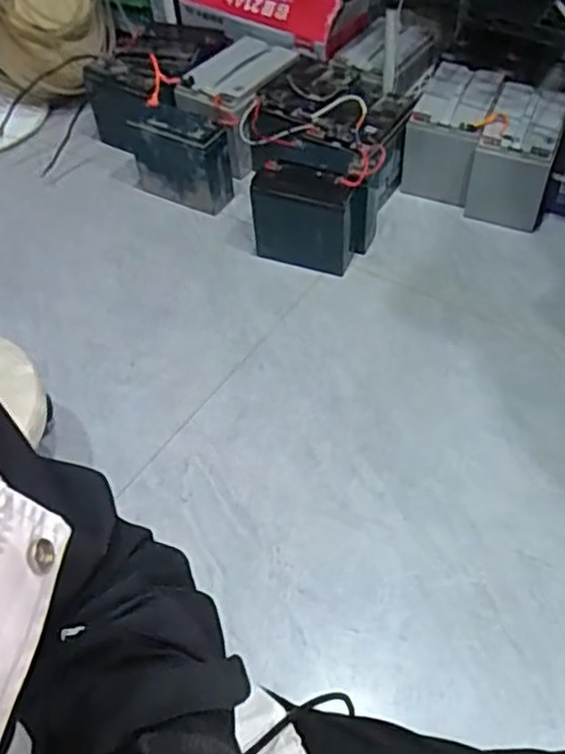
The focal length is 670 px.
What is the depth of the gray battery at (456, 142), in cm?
146.2
